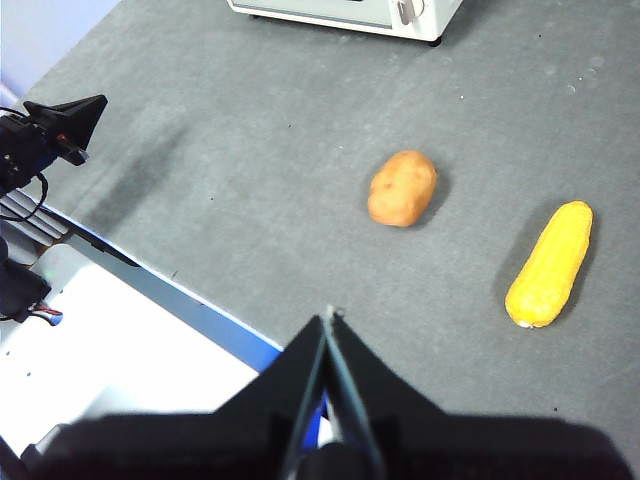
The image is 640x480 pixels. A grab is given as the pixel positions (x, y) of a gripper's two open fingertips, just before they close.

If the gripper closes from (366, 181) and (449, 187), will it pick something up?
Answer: Yes

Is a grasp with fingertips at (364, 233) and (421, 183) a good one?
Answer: No

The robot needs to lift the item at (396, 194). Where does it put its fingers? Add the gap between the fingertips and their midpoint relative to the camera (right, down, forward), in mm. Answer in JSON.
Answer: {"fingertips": [[366, 183], [443, 202]], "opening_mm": 87, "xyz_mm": [80, -48, 478]}

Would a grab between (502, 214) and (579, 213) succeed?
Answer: No

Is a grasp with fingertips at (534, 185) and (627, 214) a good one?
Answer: No

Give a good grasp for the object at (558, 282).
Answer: [[519, 251], [588, 282]]

